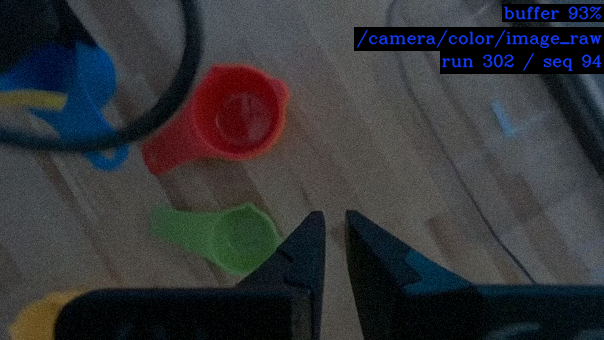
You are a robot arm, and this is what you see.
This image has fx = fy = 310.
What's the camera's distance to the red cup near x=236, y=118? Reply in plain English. The distance between the lens and the red cup near x=236, y=118 is 31.2 centimeters.
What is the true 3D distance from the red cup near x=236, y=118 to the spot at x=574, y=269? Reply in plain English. The estimated distance from the spot at x=574, y=269 to the red cup near x=236, y=118 is 39.2 centimeters.
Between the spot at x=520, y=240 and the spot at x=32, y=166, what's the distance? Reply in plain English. The direct distance between the spot at x=520, y=240 and the spot at x=32, y=166 works out to 53.7 centimeters.
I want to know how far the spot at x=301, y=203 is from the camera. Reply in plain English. From the lens, the spot at x=301, y=203 is about 32.8 centimeters away.
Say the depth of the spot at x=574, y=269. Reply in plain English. The camera is separated from the spot at x=574, y=269 by 32.4 centimeters.
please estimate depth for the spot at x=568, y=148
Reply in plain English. Looking through the camera, the spot at x=568, y=148 is about 32.0 centimeters away.
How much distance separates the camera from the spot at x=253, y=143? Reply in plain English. Along the camera's viewing axis, the spot at x=253, y=143 is 31.0 centimeters out.
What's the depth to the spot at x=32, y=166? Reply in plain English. The distance from the camera to the spot at x=32, y=166 is 33.1 centimeters.
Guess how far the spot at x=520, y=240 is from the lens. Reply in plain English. The camera is separated from the spot at x=520, y=240 by 32.4 centimeters.
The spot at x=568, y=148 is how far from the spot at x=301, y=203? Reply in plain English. The straight-line distance between the spot at x=301, y=203 and the spot at x=568, y=148 is 28.9 centimeters.
